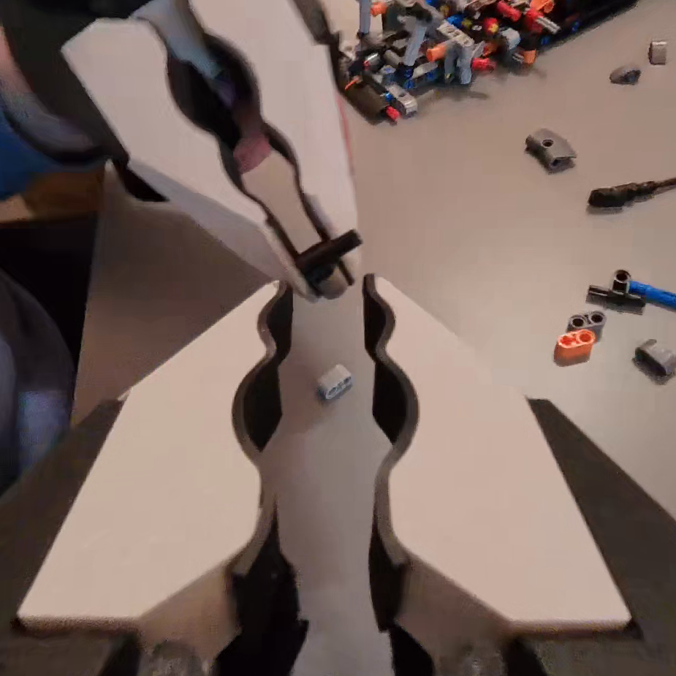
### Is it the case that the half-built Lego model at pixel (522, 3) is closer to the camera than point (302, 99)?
No

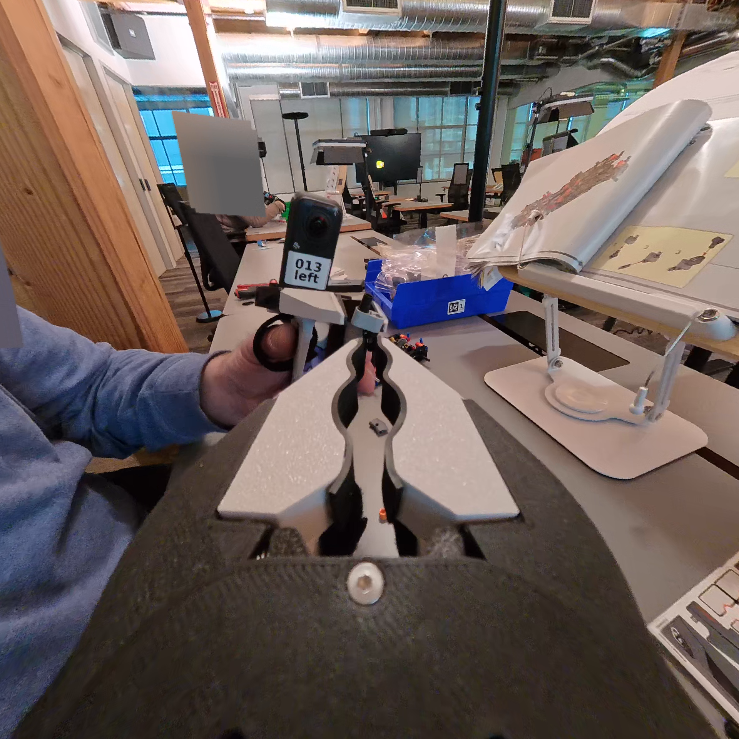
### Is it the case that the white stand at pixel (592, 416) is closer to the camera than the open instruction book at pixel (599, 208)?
No

